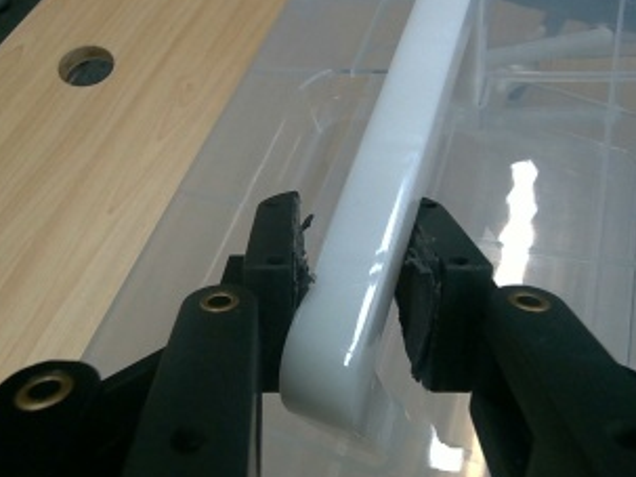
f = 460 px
1. If I drew a straight line from the spot at (217,106) to the white plastic carry handle at (393,175), how long would it be, in centimetres? Use a full sentence.
Going straight from the spot at (217,106) to the white plastic carry handle at (393,175) covers 34 cm.
2. Out of the spot at (364,286) and the spot at (364,7), which one is the farther away? Use a full sentence.
Ranking the spot at (364,286) and the spot at (364,7) by depth, the farther comes out as the spot at (364,7).
